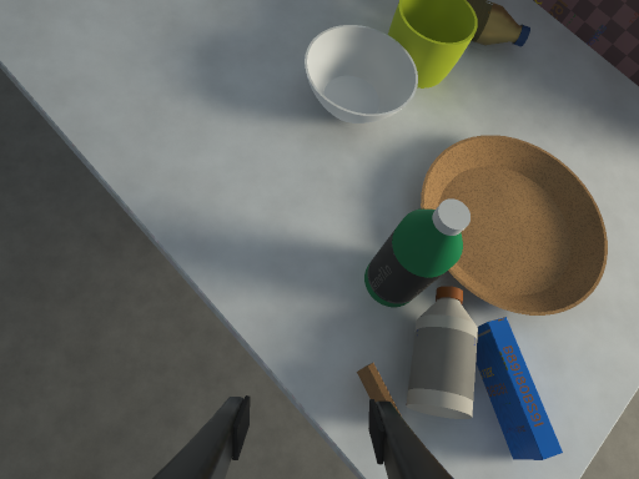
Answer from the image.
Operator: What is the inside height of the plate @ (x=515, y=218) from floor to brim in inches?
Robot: 1.1 in
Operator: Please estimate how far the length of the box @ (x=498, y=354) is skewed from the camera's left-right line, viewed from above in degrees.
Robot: 74 deg
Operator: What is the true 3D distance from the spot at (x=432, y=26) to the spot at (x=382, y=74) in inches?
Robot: 5.2 in
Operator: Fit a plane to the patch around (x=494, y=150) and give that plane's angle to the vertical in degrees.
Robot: 47 deg
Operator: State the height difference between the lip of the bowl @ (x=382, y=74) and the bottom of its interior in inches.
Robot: 2.3 in
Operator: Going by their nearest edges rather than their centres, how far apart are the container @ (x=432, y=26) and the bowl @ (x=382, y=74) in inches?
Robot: 0.3 in
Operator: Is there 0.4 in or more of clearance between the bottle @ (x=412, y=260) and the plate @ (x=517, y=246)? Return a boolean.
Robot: True
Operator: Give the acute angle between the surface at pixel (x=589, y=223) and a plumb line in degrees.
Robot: 46 deg
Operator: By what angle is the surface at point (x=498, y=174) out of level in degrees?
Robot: 1 deg
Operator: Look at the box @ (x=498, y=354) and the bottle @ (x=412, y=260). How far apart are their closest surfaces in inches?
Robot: 2.8 in
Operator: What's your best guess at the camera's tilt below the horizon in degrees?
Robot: 64 deg
